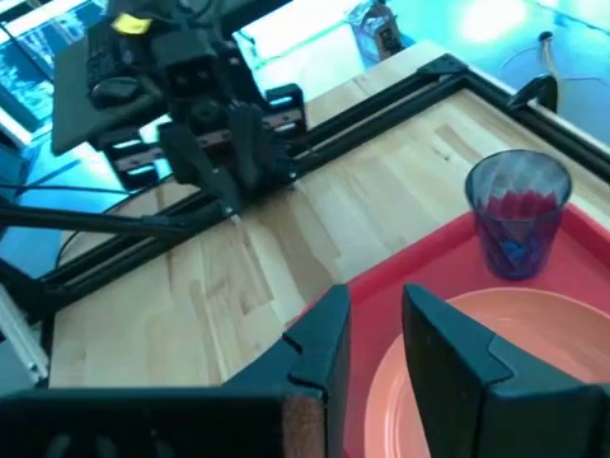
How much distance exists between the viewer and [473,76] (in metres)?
0.632

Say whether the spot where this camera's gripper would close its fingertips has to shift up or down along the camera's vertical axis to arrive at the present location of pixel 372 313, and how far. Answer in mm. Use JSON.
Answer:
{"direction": "down", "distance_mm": 75}

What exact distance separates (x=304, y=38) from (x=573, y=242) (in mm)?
2792

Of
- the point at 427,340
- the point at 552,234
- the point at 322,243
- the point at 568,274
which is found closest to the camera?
the point at 427,340

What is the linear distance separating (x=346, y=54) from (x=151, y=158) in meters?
2.422

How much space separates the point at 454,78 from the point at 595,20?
2.035 metres

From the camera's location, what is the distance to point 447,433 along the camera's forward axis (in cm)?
7.2

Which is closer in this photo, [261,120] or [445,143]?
[261,120]

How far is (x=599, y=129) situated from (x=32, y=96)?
11.757 ft

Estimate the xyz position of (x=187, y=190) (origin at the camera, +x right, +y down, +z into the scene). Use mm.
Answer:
(-198, -66, 720)

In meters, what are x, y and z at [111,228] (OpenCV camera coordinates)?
(-0.265, -0.001, 0.590)

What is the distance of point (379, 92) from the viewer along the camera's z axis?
0.680 m

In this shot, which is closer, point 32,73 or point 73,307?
point 73,307

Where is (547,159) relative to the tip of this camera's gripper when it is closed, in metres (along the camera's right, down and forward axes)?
(0.200, -0.082, 0.249)

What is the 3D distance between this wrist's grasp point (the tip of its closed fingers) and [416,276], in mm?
374

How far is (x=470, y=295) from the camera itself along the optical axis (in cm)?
38.1

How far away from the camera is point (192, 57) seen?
34.8 centimetres

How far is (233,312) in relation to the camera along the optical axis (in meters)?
0.530

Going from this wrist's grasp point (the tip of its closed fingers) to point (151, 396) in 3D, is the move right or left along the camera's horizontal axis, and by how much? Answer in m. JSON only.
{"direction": "left", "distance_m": 0.033}

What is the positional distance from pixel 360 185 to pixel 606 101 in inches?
65.57

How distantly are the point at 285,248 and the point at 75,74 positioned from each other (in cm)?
87.7

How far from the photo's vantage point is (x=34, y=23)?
2708 millimetres

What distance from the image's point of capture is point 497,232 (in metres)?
0.354

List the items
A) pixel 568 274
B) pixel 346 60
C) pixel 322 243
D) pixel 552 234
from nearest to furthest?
pixel 552 234 → pixel 568 274 → pixel 322 243 → pixel 346 60

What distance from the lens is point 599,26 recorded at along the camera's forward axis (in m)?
1.964

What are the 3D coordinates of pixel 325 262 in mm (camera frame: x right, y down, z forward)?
(28, 43, 526)

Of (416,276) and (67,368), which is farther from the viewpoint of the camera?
(67,368)
